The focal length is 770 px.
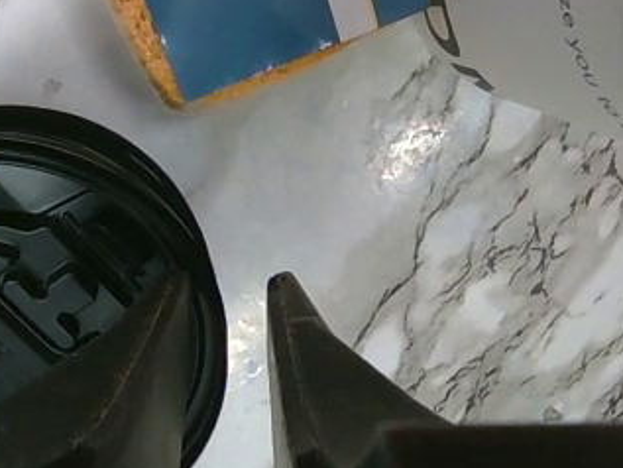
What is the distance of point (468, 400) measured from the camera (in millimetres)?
242

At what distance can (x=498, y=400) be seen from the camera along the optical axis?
245 mm

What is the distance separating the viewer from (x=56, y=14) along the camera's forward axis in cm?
18.2

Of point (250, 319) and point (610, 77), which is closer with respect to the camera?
point (610, 77)

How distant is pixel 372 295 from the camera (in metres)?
0.224

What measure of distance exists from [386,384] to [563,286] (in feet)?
0.537

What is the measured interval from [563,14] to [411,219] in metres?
0.103

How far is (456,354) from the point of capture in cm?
23.7

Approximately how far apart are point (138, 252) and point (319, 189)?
0.062m

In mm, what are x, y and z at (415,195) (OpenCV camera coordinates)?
(29, -11, 220)

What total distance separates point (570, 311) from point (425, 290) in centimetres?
5.0

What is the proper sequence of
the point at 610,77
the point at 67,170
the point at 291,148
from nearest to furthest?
1. the point at 610,77
2. the point at 67,170
3. the point at 291,148

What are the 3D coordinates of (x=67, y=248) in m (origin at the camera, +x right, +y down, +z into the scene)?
(-0.053, 0.003, 0.163)

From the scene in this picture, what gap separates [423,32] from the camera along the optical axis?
207 mm

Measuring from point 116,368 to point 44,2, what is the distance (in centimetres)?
12.1

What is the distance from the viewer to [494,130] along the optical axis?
0.222 m

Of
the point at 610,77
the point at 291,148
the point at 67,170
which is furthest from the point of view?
the point at 291,148

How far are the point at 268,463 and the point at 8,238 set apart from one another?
0.353 ft

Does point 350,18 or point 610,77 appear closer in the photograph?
point 610,77

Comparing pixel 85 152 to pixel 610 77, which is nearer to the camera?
pixel 610 77

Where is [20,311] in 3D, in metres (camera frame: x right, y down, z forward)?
(-0.063, 0.017, 0.165)

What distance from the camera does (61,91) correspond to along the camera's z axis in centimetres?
18.7

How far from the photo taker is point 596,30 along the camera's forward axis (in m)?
0.115
